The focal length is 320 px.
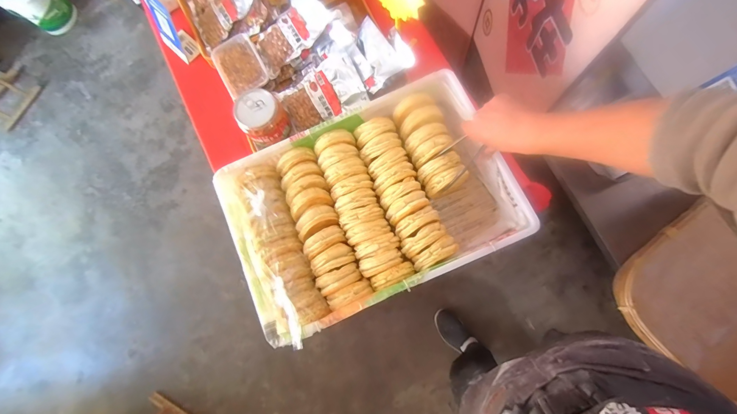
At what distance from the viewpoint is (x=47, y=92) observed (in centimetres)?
190.2

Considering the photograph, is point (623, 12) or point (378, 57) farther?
point (378, 57)

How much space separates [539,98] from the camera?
93.6cm

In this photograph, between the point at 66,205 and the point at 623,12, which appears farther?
the point at 66,205

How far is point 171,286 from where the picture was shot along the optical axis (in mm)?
1640

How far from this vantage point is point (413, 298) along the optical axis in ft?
5.016

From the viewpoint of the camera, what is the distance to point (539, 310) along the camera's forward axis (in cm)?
142.0

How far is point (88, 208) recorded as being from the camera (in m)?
1.707

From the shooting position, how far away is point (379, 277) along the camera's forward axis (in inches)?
26.81

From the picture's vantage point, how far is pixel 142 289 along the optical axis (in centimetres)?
166.2

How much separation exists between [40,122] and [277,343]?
225.7cm

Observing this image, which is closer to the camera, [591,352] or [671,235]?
[591,352]

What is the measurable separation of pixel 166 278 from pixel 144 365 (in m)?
0.414

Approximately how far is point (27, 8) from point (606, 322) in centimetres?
336.0

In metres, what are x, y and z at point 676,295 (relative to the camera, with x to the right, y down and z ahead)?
(1.067, 0.306, 1.126)

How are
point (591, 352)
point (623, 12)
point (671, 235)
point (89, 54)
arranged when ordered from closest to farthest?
point (591, 352), point (623, 12), point (671, 235), point (89, 54)

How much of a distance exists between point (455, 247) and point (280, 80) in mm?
647

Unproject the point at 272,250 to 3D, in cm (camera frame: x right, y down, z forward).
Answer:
(-20.9, 9.5, 70.7)

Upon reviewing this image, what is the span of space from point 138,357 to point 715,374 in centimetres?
233.5

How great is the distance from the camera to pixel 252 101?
29.85 inches

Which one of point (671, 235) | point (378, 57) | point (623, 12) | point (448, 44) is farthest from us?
point (448, 44)

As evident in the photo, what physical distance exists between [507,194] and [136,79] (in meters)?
2.124

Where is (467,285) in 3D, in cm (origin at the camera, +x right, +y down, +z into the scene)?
(45.7, 36.1, 150.1)
